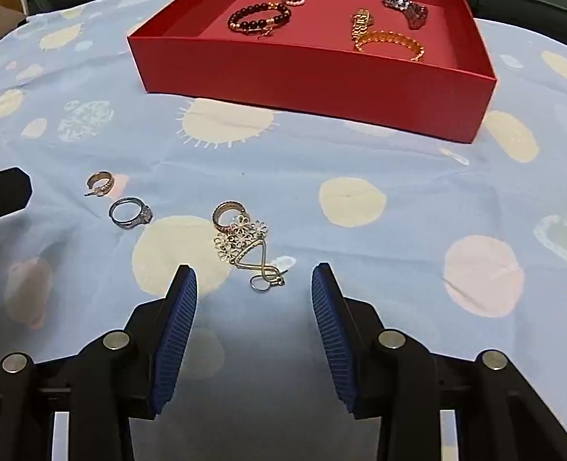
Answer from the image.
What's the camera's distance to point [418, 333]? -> around 143 millimetres
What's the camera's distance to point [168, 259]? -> around 169 millimetres
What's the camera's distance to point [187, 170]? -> around 201 millimetres
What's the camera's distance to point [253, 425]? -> around 127 millimetres
